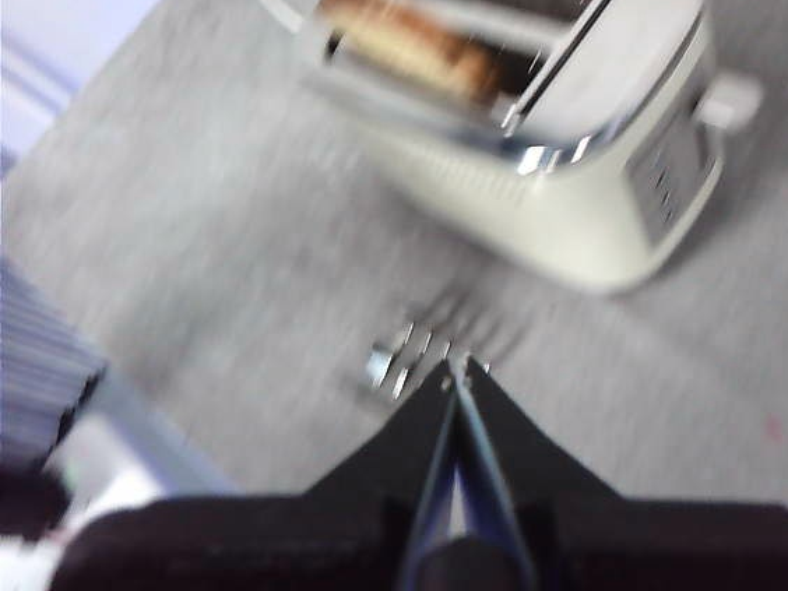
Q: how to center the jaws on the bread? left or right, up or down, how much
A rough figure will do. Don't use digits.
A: left by forty-one millimetres, up by sixty-two millimetres
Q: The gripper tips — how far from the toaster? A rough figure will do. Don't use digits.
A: two hundred five millimetres
